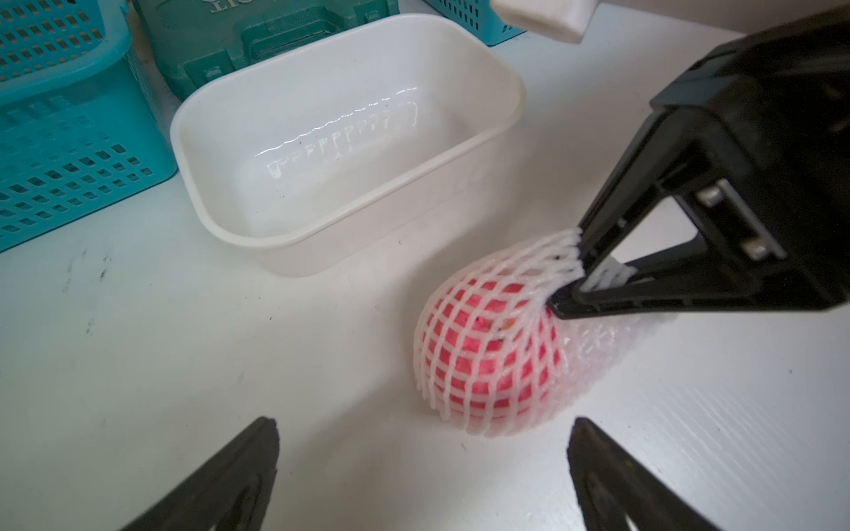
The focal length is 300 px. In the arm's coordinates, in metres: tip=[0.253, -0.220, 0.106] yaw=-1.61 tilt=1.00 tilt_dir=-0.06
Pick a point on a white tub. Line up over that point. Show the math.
White tub: at (349, 225)
Going straight down, the gripper lands at: (420, 440)
Offset right in the image ≈ -0.046 m
Offset up in the image ≈ 0.113 m
Image right, in the arm's axes = (cos(yaw), sin(yaw)) = (cos(-1.61), sin(-1.61)) = (-0.039, -0.999)
Image up, in the arm's axes = (-sin(yaw), cos(yaw)) = (0.999, -0.039)
Move = offset right × image right + offset up × image up = -0.046 × (-0.039, -0.999) + 0.113 × (0.999, -0.039) = (0.115, 0.042) m
New position = tip + move = (0.253, -0.220) + (0.115, 0.042) = (0.368, -0.178) m
Distance to move = √(0.115² + 0.042²) = 0.122 m
Already lined up (within 0.02 m)? 0.122 ≥ 0.02, so no
